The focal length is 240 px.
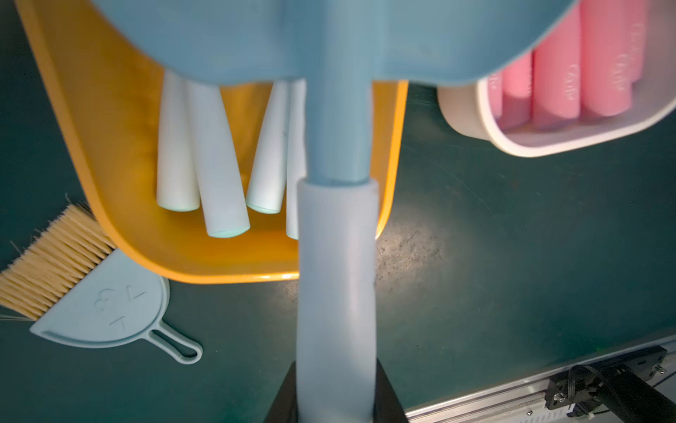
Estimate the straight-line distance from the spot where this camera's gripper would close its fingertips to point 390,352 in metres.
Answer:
0.236

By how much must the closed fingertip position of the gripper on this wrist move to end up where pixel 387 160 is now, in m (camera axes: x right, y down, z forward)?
(0.031, -0.085, 0.044)

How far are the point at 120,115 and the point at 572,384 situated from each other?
2.015ft

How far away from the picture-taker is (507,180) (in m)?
0.231

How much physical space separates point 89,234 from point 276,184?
0.152 metres

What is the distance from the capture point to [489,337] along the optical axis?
1.044 feet

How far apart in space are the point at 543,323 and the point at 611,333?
144 mm

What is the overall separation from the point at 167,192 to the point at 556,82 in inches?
11.14

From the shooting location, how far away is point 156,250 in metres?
0.145

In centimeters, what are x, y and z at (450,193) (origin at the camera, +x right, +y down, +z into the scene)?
(11.1, -2.6, 22.7)

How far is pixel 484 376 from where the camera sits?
351mm

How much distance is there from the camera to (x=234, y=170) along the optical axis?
0.486 ft

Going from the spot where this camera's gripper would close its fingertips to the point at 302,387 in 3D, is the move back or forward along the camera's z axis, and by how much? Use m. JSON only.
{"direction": "back", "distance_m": 0.027}

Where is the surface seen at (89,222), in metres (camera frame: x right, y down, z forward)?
(-0.186, -0.001, 0.178)

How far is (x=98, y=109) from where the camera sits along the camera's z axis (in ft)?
0.390

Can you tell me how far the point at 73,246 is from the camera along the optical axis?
182 millimetres

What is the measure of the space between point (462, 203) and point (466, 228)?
2.9 centimetres

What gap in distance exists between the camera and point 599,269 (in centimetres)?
30.2

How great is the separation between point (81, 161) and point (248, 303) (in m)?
0.166

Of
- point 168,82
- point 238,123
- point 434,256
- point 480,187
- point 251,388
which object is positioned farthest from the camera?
point 251,388

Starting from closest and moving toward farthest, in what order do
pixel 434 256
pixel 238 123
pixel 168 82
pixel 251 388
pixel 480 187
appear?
1. pixel 168 82
2. pixel 238 123
3. pixel 480 187
4. pixel 434 256
5. pixel 251 388

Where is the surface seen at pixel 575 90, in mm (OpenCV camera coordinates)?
(174, -90, 171)

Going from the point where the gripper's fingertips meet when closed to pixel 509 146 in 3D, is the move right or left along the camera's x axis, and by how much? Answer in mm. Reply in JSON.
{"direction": "right", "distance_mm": 111}

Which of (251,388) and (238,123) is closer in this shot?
(238,123)

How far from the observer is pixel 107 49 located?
0.126 m

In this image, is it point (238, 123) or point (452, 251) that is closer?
point (238, 123)
